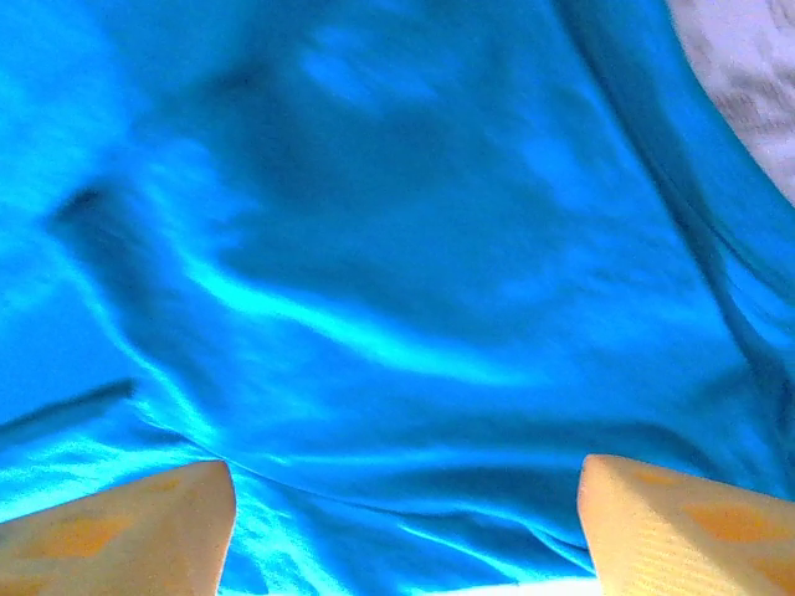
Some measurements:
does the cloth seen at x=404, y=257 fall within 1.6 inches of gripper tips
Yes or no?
No
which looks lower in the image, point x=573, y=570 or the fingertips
Point x=573, y=570
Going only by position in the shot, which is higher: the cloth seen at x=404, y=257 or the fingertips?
The cloth seen at x=404, y=257
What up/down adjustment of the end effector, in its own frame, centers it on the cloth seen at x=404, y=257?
Up 0.9 inches
